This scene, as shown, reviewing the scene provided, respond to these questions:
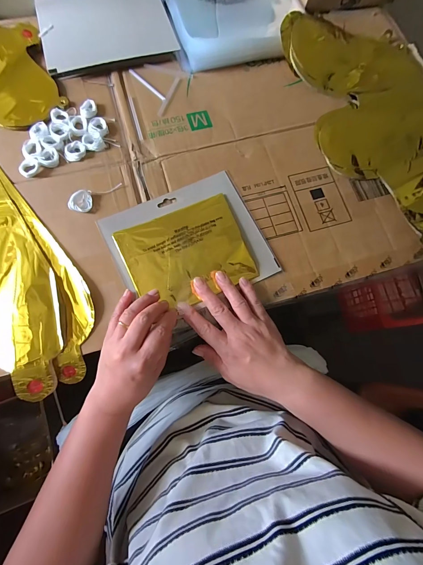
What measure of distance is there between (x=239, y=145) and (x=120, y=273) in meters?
0.263

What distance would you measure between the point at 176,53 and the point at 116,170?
241 mm

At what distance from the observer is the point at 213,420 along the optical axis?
1.267 feet

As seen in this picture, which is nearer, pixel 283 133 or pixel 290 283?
pixel 290 283

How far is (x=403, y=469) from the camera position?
305mm

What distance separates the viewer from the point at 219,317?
0.341 metres

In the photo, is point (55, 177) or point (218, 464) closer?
point (218, 464)

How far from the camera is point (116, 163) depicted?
1.286ft

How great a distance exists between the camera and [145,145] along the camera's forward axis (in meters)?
0.405

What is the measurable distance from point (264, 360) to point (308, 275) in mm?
136

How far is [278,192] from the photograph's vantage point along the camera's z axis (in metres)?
0.414

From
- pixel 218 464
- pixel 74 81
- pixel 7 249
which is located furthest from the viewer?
pixel 74 81

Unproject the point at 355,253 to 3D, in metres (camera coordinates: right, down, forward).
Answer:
(0.198, -0.041, 0.409)

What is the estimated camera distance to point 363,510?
0.225m

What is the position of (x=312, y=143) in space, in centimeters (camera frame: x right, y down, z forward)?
(15.2, -21.3, 43.9)

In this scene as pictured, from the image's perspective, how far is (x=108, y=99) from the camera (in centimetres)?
42.1

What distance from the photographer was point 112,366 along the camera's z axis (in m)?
0.289

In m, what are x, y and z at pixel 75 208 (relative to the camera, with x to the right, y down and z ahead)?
(-0.184, -0.101, 0.359)

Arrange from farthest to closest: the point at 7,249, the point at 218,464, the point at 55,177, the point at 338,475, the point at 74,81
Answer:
1. the point at 74,81
2. the point at 55,177
3. the point at 7,249
4. the point at 218,464
5. the point at 338,475

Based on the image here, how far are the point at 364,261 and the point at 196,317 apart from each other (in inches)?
9.75

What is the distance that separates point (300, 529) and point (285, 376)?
13.5cm

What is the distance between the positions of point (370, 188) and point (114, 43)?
1.547 ft
